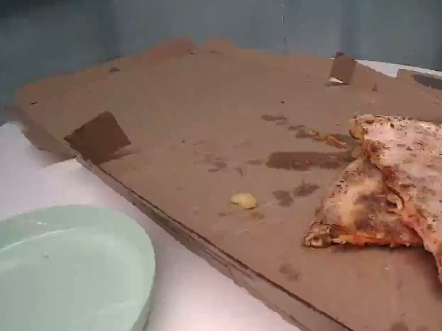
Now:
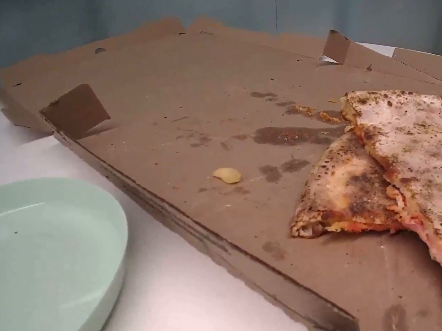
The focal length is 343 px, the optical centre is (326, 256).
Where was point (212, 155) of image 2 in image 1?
[228, 180]
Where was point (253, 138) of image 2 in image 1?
[266, 163]
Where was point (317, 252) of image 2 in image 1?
[328, 273]
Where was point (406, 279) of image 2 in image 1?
[409, 299]
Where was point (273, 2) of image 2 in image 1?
[281, 21]
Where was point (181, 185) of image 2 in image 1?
[201, 210]
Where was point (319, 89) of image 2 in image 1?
[327, 112]
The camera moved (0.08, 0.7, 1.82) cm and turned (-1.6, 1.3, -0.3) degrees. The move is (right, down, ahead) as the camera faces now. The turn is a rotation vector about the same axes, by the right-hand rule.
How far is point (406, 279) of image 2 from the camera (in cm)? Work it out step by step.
Match in image 1: (409, 299)
Lens distortion: small
With the camera's turn undone = (409, 299) rotated by (1.6, -1.3, 0.3) degrees = (400, 290)
Disparity in y = 290 − 279 = 11 px
Pixels from centre = 290 − 256 = 34 px
Depth = (focal length × move down − pixels from centre × move ahead) / disparity = (343 × 0.7 − 34 × 1.82) / 11 = (240.1 − 61.88) / 11 = 178.22 / 11 = 16.2 cm
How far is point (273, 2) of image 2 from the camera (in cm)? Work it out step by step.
Match in image 1: (281, 21)
Lens distortion: too large to triangulate
Depth ≈ 86.3 cm
